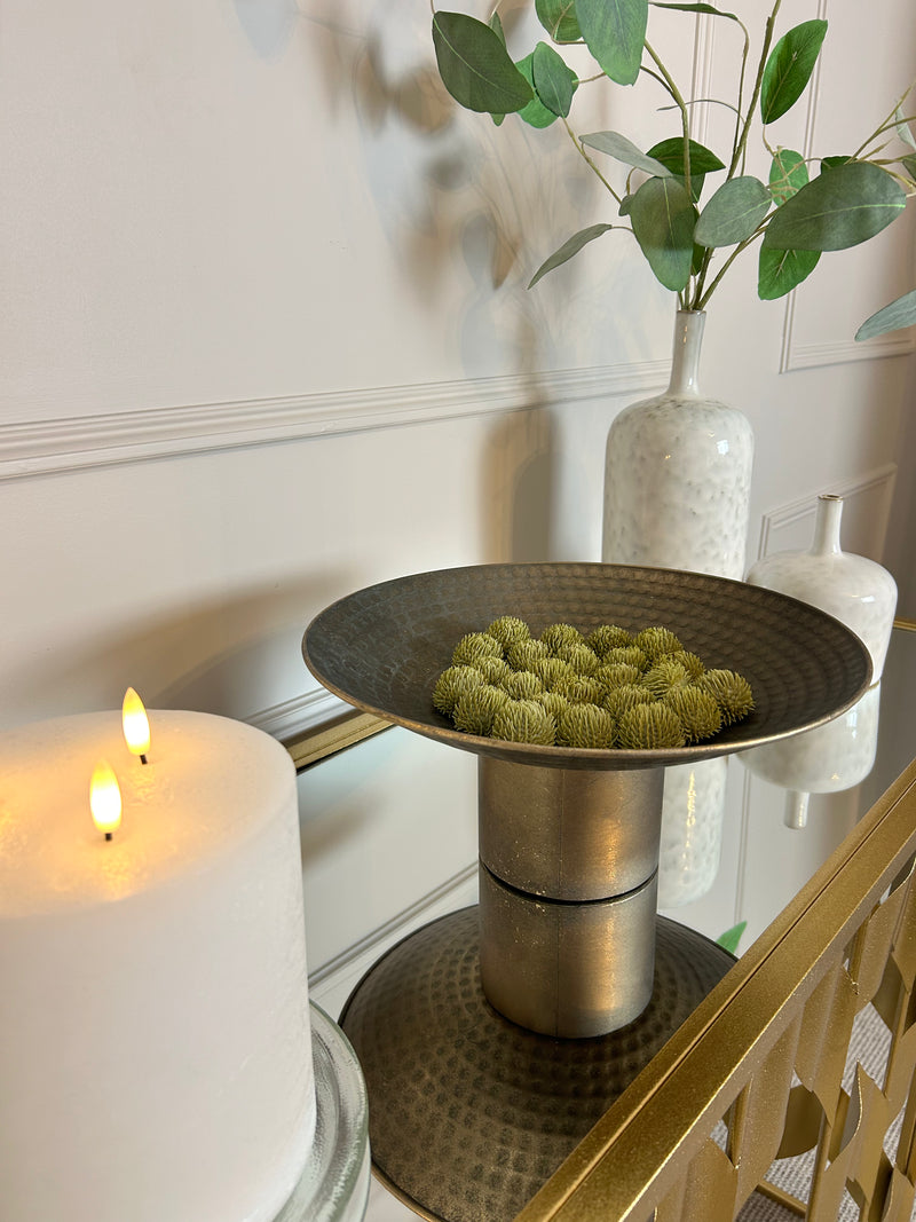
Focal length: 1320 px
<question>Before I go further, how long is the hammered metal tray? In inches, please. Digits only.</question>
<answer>11.8</answer>
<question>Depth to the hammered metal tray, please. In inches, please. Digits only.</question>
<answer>29.8</answer>
